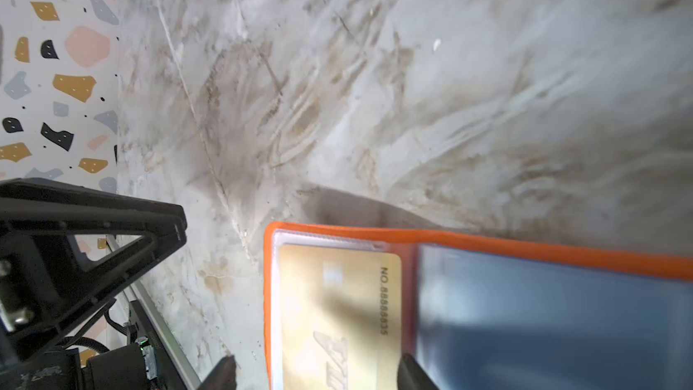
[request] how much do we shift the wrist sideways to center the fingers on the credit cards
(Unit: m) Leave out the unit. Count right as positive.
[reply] +0.010
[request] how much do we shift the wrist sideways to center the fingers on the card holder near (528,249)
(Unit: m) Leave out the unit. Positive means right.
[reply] +0.065
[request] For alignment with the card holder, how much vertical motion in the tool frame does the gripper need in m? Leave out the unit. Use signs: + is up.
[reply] +0.040
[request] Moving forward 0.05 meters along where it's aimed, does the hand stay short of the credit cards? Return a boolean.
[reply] false
